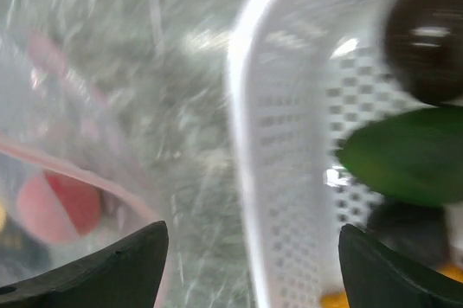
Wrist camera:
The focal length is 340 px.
(1) How far is the fingertip position from the red fruit located at (59, 206), in metres? Format: JSON
Solution: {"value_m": 0.260}
